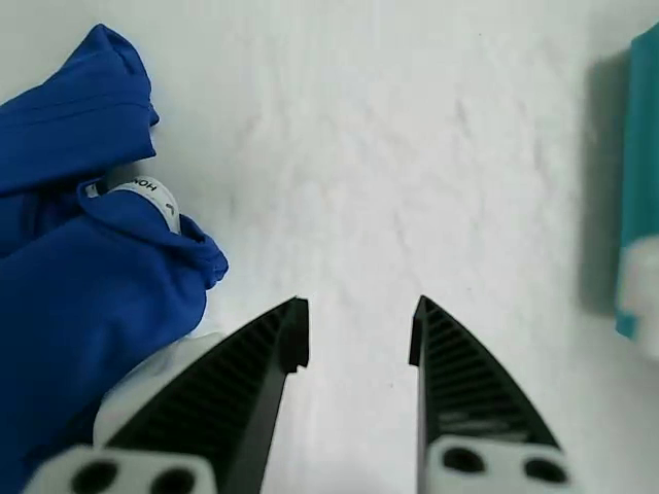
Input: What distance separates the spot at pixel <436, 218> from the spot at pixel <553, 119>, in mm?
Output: 66 millimetres
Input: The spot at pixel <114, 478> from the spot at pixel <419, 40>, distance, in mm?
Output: 201 millimetres
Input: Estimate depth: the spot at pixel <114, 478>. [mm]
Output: 72 millimetres
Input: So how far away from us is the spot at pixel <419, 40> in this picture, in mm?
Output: 209 millimetres
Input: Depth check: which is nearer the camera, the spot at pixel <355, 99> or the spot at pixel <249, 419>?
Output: the spot at pixel <249, 419>
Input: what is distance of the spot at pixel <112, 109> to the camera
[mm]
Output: 196 millimetres
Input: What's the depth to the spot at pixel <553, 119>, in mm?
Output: 204 millimetres
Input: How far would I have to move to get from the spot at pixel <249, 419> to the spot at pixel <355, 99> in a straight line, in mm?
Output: 163 millimetres
